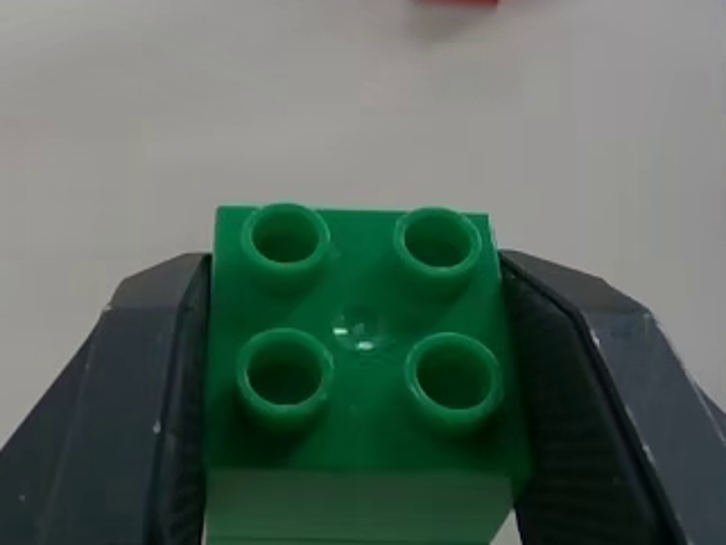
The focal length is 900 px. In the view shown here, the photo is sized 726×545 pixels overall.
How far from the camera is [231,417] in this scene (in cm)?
8.1

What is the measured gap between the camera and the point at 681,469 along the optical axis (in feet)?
0.206

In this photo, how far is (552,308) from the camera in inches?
3.13

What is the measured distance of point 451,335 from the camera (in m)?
0.083

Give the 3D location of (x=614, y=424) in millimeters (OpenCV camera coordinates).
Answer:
(18, 11, 67)

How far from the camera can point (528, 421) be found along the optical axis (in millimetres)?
83

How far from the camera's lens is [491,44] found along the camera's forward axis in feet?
0.927

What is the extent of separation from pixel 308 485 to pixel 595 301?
0.030 m

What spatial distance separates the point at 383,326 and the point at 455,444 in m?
0.013

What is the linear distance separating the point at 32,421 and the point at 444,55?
23.2 centimetres

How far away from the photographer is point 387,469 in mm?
80

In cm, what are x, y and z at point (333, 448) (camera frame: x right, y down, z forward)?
(-0.3, 1.6, 8.0)

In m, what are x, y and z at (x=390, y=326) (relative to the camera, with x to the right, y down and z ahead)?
(0.002, 0.005, 0.088)

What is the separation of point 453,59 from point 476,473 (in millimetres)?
212

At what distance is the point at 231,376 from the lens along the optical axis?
0.273ft

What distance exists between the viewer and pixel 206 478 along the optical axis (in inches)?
3.18
